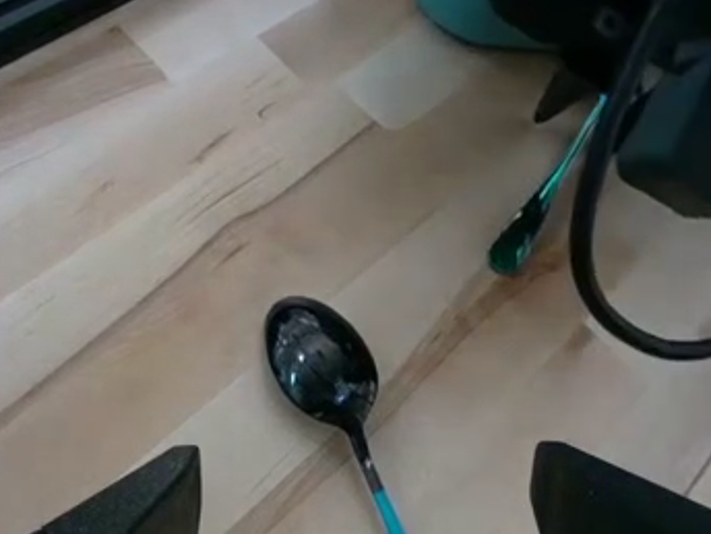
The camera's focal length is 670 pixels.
Q: pointing line of jaws within 40 mm of the black-bowled teal spoon seen at column 354, row 421
Write 1 for yes and 0 for no.
A: 0
Q: What's the approach distance from the fingertips to the black-bowled teal spoon seen at column 354, row 421?
A: ~150 mm
